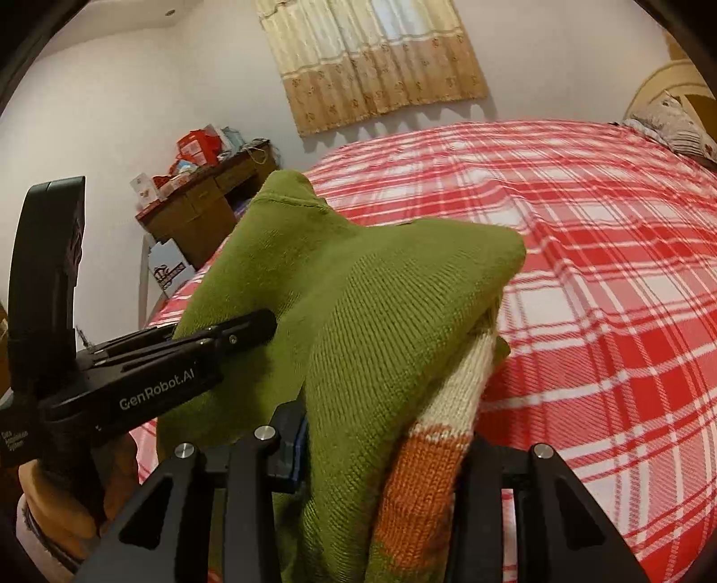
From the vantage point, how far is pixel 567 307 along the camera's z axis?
0.174 metres

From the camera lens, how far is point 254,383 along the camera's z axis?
129 millimetres

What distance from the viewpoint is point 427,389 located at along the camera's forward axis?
0.068 meters

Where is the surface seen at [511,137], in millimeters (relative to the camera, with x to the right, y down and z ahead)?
(451, -514, 612)

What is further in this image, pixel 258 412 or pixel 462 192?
pixel 462 192

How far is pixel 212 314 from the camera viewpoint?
13.2 cm

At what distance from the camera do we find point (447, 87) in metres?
1.337

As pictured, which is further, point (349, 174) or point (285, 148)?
point (285, 148)

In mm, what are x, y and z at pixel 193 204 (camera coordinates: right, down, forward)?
(-952, -601, 1286)

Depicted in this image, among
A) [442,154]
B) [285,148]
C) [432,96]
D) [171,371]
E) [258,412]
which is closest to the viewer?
[171,371]

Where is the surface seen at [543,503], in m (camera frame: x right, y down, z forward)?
(0.045, 0.047, 0.043)

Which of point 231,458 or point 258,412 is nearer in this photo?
point 231,458

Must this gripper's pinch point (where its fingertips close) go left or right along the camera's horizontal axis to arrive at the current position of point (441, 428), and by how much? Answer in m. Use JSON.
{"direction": "right", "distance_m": 0.019}

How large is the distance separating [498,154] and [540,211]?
1.063ft

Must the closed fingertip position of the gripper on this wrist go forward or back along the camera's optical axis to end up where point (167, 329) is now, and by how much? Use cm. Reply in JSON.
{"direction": "forward", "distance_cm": 2.3}

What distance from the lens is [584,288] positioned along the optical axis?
0.173 metres

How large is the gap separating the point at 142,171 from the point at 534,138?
2217 millimetres

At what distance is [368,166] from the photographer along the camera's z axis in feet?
2.209

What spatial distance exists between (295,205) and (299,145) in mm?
2235

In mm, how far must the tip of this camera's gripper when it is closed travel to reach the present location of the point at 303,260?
71

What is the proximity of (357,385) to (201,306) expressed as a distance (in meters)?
0.105

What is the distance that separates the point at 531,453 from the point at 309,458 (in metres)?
0.068

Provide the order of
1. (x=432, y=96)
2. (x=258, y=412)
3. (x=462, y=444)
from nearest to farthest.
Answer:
(x=462, y=444)
(x=258, y=412)
(x=432, y=96)

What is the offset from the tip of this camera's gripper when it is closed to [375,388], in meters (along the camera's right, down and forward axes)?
(0.003, -0.016, -0.061)

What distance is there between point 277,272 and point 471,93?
202.9cm

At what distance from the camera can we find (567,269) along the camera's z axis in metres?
0.195

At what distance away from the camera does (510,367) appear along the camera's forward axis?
0.516 ft
